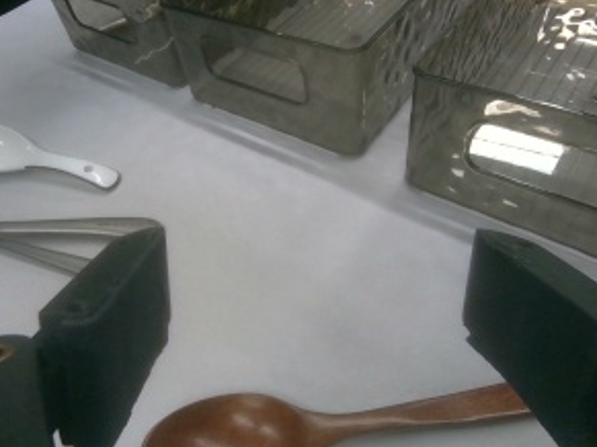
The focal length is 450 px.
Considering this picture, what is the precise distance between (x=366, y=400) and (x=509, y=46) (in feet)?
0.952

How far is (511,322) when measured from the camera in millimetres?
87

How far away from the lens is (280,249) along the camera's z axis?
0.250 meters

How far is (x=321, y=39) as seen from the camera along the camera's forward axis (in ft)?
1.251

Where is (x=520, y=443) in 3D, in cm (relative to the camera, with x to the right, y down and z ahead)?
(8.7, 8.7, 17.9)

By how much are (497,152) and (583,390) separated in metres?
0.229

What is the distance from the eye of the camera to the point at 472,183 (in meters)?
0.239

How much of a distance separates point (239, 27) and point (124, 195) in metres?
0.129

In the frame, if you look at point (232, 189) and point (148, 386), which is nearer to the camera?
point (148, 386)

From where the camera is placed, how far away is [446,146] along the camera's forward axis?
0.233 metres

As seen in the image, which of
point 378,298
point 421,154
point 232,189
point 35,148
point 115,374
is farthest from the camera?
point 35,148

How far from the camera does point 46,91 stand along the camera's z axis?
37.8 cm

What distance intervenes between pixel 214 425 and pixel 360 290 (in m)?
0.096

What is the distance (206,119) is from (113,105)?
0.282 feet

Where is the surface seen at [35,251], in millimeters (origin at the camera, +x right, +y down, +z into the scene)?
(-160, 17, 262)

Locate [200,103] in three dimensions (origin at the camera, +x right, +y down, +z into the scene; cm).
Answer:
(-7.7, -9.3, 34.4)

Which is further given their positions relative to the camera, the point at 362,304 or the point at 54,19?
the point at 54,19

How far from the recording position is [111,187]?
0.966ft

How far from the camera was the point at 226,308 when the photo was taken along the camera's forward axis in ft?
0.752

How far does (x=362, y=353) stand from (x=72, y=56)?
384 mm

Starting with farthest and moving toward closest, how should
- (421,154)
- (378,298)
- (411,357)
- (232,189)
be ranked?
(232,189) → (421,154) → (378,298) → (411,357)

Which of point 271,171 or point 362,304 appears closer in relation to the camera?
point 362,304

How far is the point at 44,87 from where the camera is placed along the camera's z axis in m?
0.383
